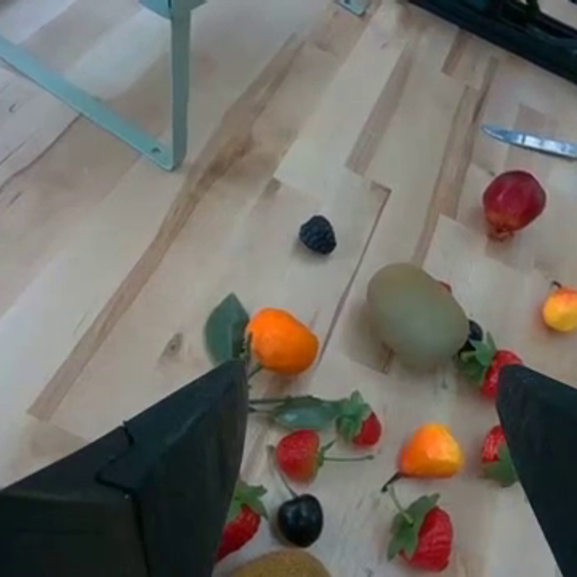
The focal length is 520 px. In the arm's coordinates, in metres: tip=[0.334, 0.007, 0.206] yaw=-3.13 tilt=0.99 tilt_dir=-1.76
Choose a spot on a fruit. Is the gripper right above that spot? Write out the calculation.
Fruit: at (513, 193)
Spot straight below the gripper: (243, 536)
Gap right in the image ≈ 0.181 m
Gap up in the image ≈ 0.250 m
Image right, in the arm's axes = (cos(yaw), sin(yaw)) = (cos(-3.13), sin(-3.13)) = (-1.000, -0.012)
Image up, in the arm's axes = (-sin(yaw), cos(yaw)) = (0.012, -1.000)
Move = gap right * image right + gap up * image up = 0.181 * (-1.000, -0.012) + 0.250 * (0.012, -1.000) = (-0.178, -0.252) m
New position = tip + move = (0.334, 0.007) + (-0.178, -0.252) = (0.156, -0.245) m
Length of the move = sqrt((-0.178)^2 + (-0.252)^2) = 0.309 m
Lined up (within 0.02 m)? 0.309 >= 0.02, so no
